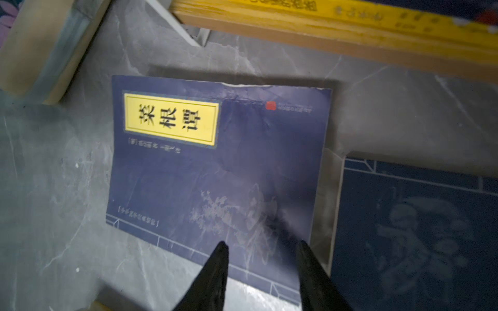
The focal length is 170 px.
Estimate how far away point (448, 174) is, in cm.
9.7
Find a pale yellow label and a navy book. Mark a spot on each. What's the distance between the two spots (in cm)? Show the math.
Pale yellow label: pixel (170, 118), depth: about 14.5 cm
Navy book: pixel (218, 148), depth: about 13.3 cm
Gap across the image: about 4.9 cm
Depth gap = 14.5 - 13.3 = 1.2 cm
Total distance = sqrt(gap across the image^2 + depth gap^2) = sqrt(4.9^2 + 1.2^2) = 5.0 cm
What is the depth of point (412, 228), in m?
0.10
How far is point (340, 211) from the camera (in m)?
0.11
